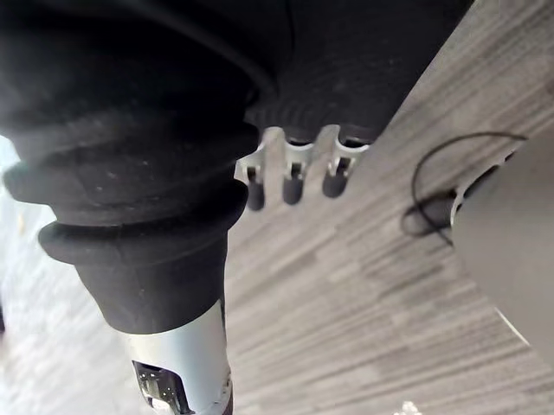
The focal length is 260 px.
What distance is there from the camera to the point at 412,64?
0.078 meters

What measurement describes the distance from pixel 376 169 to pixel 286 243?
0.275 metres

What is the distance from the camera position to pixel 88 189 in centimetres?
4.4

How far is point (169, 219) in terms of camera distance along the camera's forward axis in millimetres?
51

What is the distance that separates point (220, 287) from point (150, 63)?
62 mm

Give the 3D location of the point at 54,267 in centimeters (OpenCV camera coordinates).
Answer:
(-130.5, 30.3, 156.9)

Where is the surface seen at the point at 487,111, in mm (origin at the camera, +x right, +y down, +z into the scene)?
(370, -180, 440)

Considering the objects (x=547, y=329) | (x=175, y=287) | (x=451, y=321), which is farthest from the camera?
(x=451, y=321)

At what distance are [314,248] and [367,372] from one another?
0.945 feet

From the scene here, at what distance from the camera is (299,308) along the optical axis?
0.651 meters

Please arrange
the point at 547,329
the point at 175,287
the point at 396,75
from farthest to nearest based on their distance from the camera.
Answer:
the point at 547,329, the point at 396,75, the point at 175,287

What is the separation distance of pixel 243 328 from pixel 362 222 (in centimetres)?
45.1

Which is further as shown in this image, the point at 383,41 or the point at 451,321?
the point at 451,321

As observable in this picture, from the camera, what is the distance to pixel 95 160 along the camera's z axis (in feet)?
0.139

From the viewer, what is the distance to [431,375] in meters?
0.497

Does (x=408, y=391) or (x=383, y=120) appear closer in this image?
(x=383, y=120)

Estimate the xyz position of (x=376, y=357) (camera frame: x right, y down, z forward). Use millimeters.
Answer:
(227, 299, 555)

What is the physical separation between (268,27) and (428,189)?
0.538 m

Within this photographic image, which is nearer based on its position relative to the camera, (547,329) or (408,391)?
(547,329)

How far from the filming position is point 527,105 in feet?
1.346

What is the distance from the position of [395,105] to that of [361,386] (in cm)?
64.3

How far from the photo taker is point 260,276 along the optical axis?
2.329ft

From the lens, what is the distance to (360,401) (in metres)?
0.573
